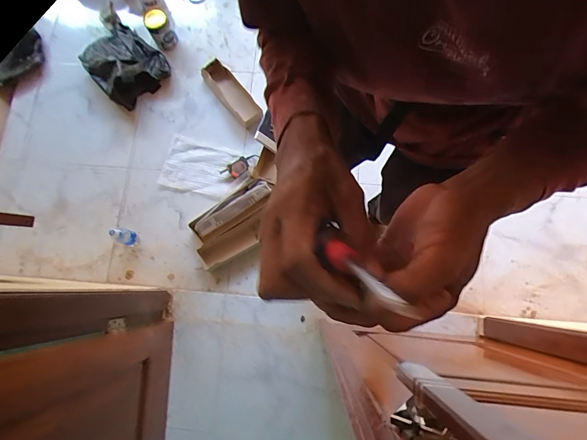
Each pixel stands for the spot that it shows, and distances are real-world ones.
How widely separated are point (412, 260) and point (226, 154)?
53.63 inches

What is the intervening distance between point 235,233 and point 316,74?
1.067 metres

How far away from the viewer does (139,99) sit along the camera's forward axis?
57.67 inches

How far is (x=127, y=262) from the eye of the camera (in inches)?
55.65

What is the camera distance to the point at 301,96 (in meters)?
0.329

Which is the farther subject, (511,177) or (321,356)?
(321,356)

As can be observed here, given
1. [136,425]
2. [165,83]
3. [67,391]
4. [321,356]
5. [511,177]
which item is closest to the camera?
[511,177]

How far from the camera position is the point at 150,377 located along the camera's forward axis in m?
1.172

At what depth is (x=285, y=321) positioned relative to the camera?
1288mm

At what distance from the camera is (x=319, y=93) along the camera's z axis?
0.329m

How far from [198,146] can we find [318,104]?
129.5 centimetres

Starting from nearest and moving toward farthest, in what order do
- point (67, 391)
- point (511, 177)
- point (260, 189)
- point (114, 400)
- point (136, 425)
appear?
point (511, 177)
point (67, 391)
point (114, 400)
point (136, 425)
point (260, 189)

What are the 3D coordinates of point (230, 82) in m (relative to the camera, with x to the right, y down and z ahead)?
(-0.277, -0.604, 1.511)

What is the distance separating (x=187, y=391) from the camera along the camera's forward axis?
1250 millimetres

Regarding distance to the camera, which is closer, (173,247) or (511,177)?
(511,177)

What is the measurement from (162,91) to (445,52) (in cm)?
147.3

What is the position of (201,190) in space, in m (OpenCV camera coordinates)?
(-0.388, -0.126, 1.459)

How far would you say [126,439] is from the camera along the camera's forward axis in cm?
98.9

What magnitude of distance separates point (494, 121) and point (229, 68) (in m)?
1.342

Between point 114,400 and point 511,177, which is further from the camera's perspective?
point 114,400

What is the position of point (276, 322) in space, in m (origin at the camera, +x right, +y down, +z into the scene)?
(-0.062, 0.380, 1.278)

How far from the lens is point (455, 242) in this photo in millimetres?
236

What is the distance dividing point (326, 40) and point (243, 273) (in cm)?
114.2
